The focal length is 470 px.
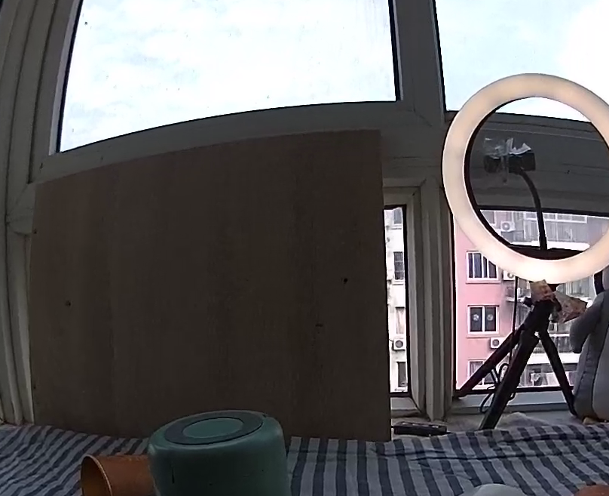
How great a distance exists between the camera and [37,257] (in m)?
0.67

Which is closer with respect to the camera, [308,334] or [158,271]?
[308,334]

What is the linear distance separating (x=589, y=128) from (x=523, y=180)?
167 millimetres

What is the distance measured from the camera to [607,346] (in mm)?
532

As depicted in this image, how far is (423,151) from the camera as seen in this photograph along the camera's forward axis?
2.066ft

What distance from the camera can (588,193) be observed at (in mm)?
578

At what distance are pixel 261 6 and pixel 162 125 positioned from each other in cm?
25.8

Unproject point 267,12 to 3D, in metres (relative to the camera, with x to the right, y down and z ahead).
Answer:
(-0.070, -0.402, 0.713)

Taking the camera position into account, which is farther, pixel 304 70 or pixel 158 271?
pixel 304 70

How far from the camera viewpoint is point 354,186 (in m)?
0.60

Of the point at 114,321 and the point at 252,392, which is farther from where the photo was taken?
the point at 114,321

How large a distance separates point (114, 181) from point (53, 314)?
219 millimetres

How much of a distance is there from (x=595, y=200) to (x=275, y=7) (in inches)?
22.90

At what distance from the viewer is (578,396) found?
0.55m

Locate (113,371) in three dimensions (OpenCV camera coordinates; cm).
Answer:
(-27.6, 16.1, 60.8)

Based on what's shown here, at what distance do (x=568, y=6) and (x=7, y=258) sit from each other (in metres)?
1.07

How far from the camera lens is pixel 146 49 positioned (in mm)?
740

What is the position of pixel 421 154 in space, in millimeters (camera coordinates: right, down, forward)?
(158, -136, 630)

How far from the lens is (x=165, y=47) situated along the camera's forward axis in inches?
28.91

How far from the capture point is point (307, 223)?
1.976ft

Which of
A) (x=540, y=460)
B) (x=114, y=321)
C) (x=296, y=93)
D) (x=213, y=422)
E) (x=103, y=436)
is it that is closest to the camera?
(x=213, y=422)

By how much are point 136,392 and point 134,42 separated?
59.6 centimetres

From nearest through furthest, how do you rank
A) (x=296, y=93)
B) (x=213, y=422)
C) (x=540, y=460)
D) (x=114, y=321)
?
(x=213, y=422)
(x=540, y=460)
(x=114, y=321)
(x=296, y=93)
